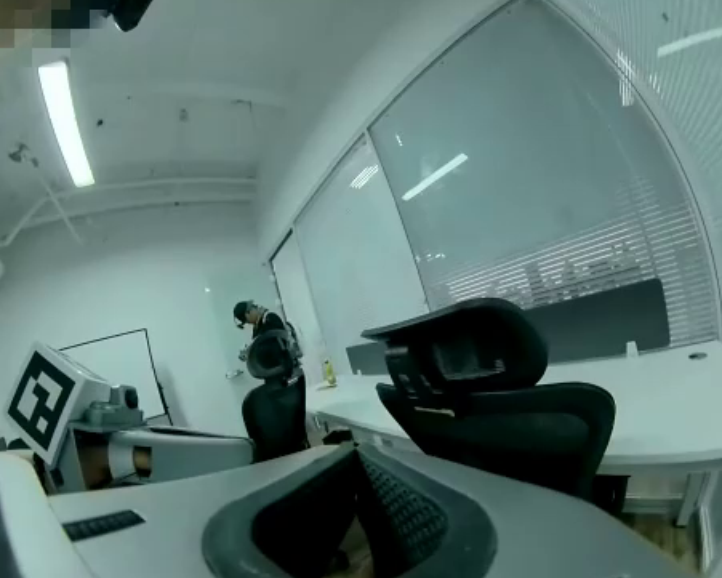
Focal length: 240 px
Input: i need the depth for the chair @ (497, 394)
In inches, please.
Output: I'd say 12 inches.
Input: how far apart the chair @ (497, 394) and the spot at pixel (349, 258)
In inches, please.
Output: roughly 63 inches
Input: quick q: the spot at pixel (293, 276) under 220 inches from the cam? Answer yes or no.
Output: Yes.
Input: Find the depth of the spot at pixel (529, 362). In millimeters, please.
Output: Approximately 287 millimeters.
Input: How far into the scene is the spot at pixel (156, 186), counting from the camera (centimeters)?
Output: I'd estimate 245 centimeters.
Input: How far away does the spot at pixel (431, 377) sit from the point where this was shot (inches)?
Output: Close to 14 inches.
